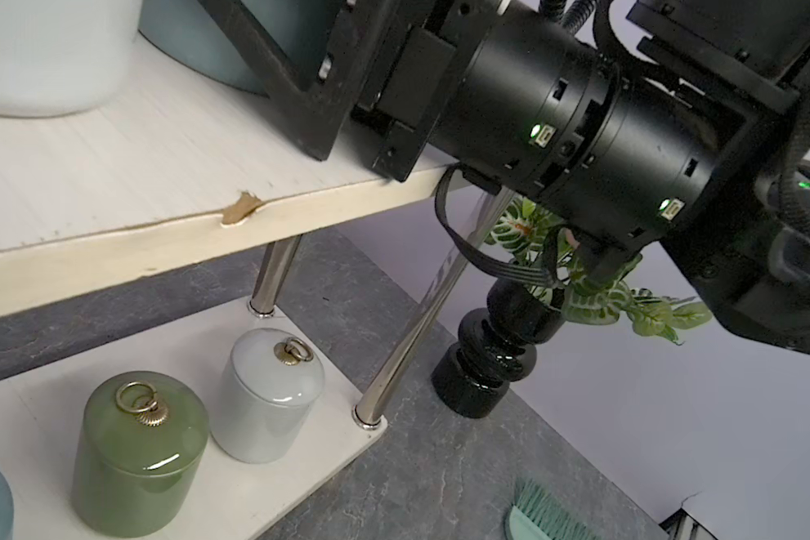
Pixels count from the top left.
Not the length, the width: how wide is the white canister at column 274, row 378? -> 67 millimetres.
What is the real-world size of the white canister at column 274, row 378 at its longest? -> 99 millimetres.
